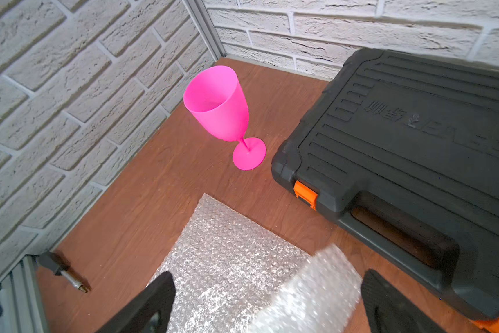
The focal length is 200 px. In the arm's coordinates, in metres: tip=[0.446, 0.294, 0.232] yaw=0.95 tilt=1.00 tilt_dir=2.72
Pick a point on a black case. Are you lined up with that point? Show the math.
Black case: pixel (424, 141)
Spot straight below the gripper: (314, 286)
Offset right in the picture ≈ 0.160 m
Offset up in the picture ≈ 0.149 m
Picture right, in the arm's axes = (cos(yaw), sin(yaw)) = (cos(0.95), sin(0.95)) = (0.582, 0.813)
Picture up, in the arm's axes = (-sin(yaw), cos(yaw)) = (-0.813, 0.582)
Move = offset right · picture right + offset up · picture up = 0.160 · (0.582, 0.813) + 0.149 · (-0.813, 0.582) = (-0.028, 0.217) m
Target = tip + move = (0.446, 0.294) + (-0.028, 0.217) = (0.418, 0.511) m
Distance to move = √((-0.028)² + 0.217²) = 0.219 m
Lined up (within 0.02 m)? 0.219 ≥ 0.02, so no
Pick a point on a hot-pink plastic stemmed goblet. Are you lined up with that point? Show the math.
Hot-pink plastic stemmed goblet: pixel (213, 93)
Spot straight below the gripper: (314, 286)
Offset right in the picture ≈ -0.124 m
Offset up in the picture ≈ 0.261 m
Picture right, in the arm's axes = (cos(yaw), sin(yaw)) = (cos(0.95), sin(0.95)) = (0.582, 0.813)
Picture up, in the arm's axes = (-sin(yaw), cos(yaw)) = (-0.813, 0.582)
Move = offset right · picture right + offset up · picture up = -0.124 · (0.582, 0.813) + 0.261 · (-0.813, 0.582) = (-0.284, 0.051) m
Target = tip + move = (0.446, 0.294) + (-0.284, 0.051) = (0.162, 0.345) m
Distance to move = √((-0.284)² + 0.051²) = 0.289 m
Lined up (within 0.02 m)? 0.289 ≥ 0.02, so no
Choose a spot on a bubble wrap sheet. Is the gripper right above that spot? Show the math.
Bubble wrap sheet: pixel (229, 262)
Spot straight below the gripper: (314, 286)
Offset right in the picture ≈ -0.134 m
Offset up in the picture ≈ 0.033 m
Picture right, in the arm's axes = (cos(yaw), sin(yaw)) = (cos(0.95), sin(0.95)) = (0.582, 0.813)
Picture up, in the arm's axes = (-sin(yaw), cos(yaw)) = (-0.813, 0.582)
Move = offset right · picture right + offset up · picture up = -0.134 · (0.582, 0.813) + 0.033 · (-0.813, 0.582) = (-0.105, -0.090) m
Target = tip + move = (0.446, 0.294) + (-0.105, -0.090) = (0.341, 0.204) m
Distance to move = √((-0.105)² + (-0.090)²) = 0.138 m
Lined up (within 0.02 m)? 0.138 ≥ 0.02, so no
